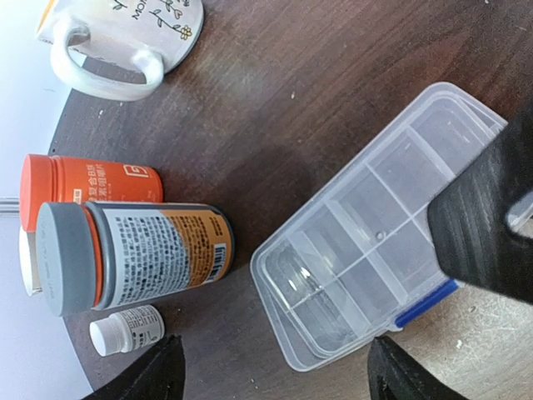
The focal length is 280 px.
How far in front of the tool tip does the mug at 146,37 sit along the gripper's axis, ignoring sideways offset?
Approx. 13.6 centimetres

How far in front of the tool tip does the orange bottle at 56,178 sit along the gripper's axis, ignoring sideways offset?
Approx. 6.8 centimetres

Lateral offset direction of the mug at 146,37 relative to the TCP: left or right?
Left

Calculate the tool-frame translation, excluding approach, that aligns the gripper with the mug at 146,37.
9.4 centimetres left, then 13.3 centimetres up

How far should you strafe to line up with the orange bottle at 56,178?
13.6 centimetres left

